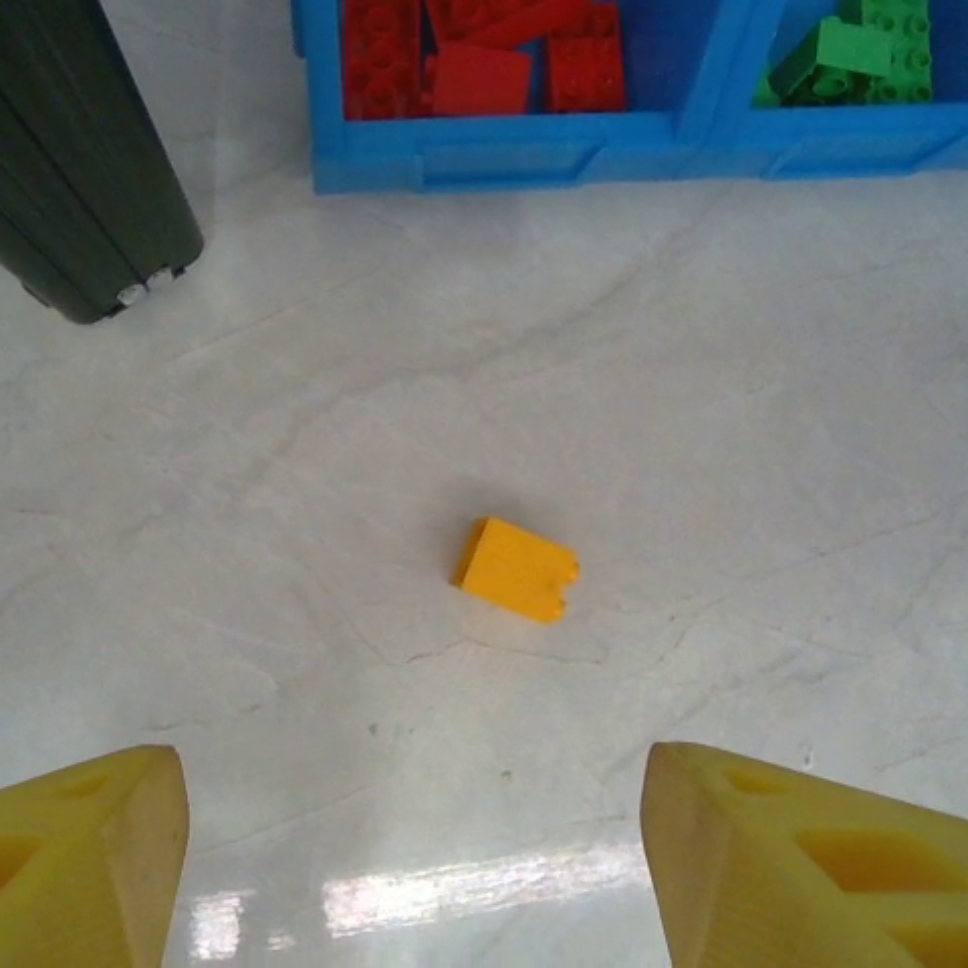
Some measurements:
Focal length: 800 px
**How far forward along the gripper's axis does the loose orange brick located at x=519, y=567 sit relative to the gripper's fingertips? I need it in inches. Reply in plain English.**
The fingertips would come level with the loose orange brick located at x=519, y=567 after a forward move of 7.9 inches.

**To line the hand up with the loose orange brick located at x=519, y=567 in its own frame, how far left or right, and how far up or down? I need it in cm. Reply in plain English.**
The in-plane displacement from the gripper axis to the loose orange brick located at x=519, y=567 amounts to 4.4 centimeters right and 9.4 centimeters down.

